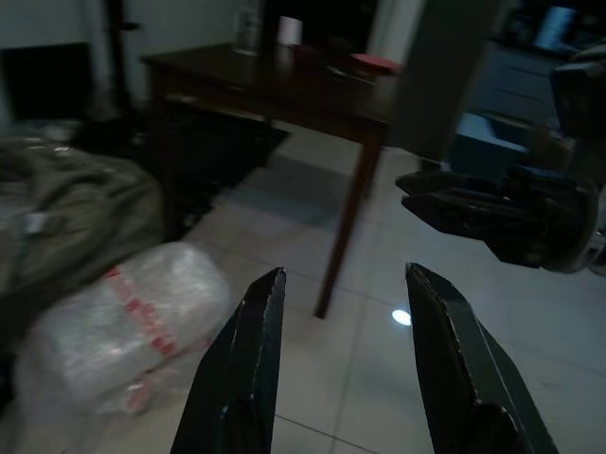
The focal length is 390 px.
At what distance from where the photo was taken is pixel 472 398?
0.068 m

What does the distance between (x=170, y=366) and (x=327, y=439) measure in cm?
43.2

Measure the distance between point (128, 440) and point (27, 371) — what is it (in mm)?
269

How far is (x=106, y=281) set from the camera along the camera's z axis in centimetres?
89.6

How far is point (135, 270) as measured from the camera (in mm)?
935

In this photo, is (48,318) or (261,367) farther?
(48,318)

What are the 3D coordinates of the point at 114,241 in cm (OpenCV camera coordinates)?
(-46.7, 3.6, 93.2)

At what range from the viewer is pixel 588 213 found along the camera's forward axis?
0.221m

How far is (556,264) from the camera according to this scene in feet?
0.785

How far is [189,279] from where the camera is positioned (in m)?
0.953

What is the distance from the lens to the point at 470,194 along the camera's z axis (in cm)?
24.6

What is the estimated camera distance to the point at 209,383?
73mm

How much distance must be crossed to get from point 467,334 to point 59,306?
973 mm

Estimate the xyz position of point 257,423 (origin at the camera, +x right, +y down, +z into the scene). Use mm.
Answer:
(-9, 36, 71)

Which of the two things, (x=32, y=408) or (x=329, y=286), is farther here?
(x=329, y=286)

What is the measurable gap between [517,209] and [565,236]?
31 mm

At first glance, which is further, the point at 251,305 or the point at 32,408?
the point at 32,408

